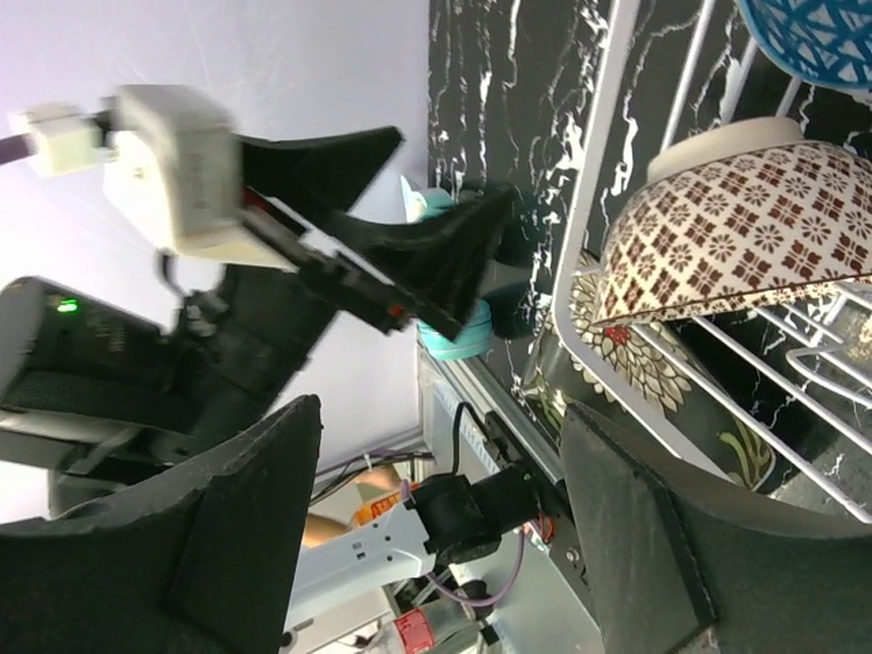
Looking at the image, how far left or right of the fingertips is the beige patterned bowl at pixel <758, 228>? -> 9.6 cm right
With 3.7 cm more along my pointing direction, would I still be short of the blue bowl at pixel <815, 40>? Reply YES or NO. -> YES
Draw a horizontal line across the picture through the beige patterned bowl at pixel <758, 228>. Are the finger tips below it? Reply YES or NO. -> YES
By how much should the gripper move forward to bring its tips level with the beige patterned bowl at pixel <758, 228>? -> around 4.3 cm
